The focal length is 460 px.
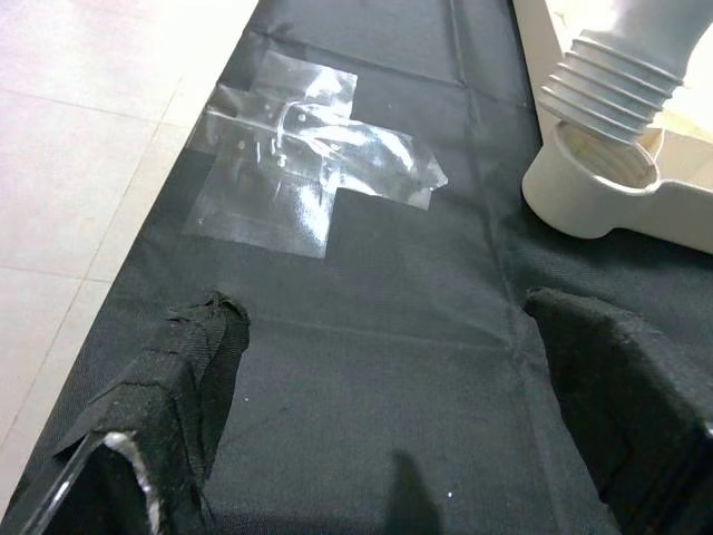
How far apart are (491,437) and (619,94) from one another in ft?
0.510

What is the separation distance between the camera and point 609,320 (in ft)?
0.252

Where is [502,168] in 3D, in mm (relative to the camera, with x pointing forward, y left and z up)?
(255, -86, 55)

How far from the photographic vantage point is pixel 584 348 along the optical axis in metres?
0.082

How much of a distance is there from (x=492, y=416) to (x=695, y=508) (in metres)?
0.113

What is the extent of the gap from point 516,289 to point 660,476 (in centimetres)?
14.7

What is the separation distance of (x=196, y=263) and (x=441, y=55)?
0.776 feet

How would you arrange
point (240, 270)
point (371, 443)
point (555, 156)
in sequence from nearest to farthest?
point (371, 443), point (240, 270), point (555, 156)

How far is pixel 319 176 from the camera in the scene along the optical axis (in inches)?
8.81

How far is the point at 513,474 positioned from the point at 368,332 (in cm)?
7.3

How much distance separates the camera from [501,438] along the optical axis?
16.4 centimetres

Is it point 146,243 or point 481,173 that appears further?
point 481,173

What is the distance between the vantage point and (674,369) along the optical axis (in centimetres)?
6.4

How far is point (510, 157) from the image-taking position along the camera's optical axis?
0.865 feet

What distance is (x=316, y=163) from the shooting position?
22.9cm

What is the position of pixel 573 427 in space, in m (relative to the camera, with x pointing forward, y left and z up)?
(0.085, -0.042, -0.031)

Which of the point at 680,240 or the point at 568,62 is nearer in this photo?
the point at 568,62

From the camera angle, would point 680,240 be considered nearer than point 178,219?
No

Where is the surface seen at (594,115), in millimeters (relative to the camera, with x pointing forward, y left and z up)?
(200, -110, 68)

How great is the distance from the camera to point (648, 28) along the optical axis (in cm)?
18.0

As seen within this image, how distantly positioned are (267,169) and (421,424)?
136mm

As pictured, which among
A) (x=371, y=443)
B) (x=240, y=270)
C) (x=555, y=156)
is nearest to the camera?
(x=371, y=443)

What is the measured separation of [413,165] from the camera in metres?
0.242
